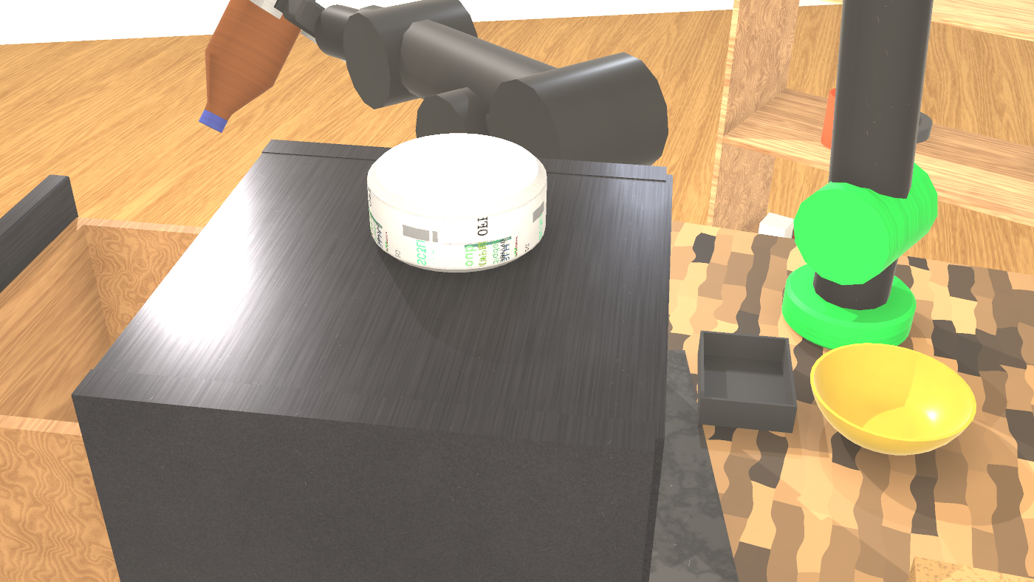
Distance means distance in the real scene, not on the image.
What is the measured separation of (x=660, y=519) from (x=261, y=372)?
474mm

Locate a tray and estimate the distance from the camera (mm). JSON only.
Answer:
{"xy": [745, 382], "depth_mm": 973}

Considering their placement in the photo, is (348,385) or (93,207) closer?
(348,385)

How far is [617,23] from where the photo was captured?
405.5 centimetres

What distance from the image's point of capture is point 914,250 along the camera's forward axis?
2648 mm

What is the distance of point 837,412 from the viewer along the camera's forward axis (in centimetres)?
93.4

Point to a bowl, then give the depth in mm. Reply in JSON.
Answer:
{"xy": [891, 398], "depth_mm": 951}

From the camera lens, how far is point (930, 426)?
91.9 centimetres

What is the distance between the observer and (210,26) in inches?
152.71

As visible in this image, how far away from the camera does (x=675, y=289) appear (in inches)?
43.74

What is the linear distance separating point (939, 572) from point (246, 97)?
0.933 metres

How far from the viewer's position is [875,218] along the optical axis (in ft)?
3.090

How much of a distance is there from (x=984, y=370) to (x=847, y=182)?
8.71 inches

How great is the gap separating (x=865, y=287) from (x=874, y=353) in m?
0.075

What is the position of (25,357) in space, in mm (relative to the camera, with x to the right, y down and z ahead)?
(-261, 35, 575)

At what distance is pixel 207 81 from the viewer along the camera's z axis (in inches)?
50.57

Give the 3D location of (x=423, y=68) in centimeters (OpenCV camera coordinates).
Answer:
(-8.7, -20.7, 100.6)

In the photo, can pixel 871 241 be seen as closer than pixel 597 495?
No

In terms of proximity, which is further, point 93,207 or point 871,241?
point 93,207
